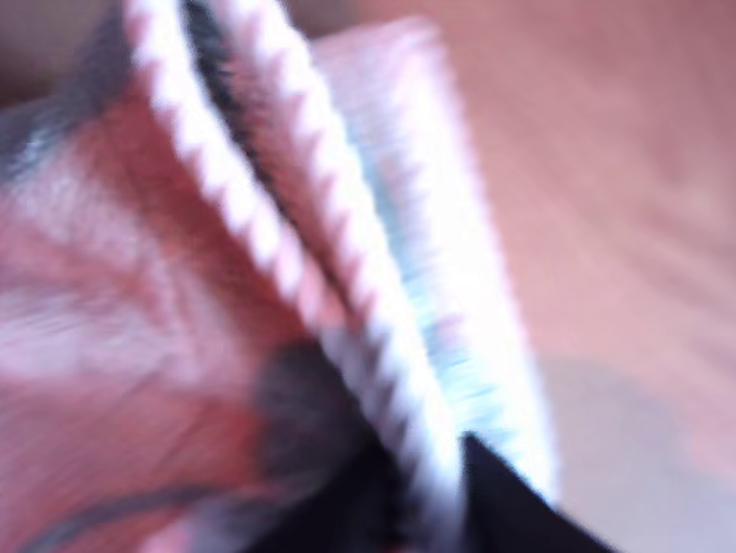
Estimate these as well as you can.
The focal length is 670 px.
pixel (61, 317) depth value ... 5 in.
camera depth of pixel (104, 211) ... 5 in.
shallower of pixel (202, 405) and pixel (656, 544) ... Pixel (202, 405).
